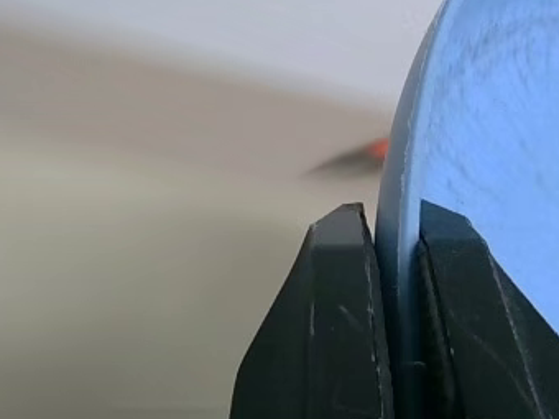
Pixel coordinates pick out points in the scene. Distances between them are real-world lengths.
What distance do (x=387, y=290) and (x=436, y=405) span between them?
0.67 inches

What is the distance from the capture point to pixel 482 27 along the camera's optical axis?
0.447 ft

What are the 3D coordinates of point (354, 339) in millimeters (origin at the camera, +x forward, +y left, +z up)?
(67, -8, -13)

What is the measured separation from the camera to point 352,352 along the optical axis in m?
0.07

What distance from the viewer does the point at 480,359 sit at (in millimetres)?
65

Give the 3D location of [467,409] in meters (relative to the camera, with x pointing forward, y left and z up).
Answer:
(0.061, -0.018, -0.019)

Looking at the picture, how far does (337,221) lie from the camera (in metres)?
0.08

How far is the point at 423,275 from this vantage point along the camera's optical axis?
0.07 m

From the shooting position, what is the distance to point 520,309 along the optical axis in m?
0.07

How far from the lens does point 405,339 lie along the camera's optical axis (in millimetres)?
75

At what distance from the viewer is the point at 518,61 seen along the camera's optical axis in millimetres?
145

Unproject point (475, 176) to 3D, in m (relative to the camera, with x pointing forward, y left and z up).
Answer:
(0.129, -0.040, 0.007)

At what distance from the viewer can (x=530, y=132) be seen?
145mm

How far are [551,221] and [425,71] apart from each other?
2.56 inches
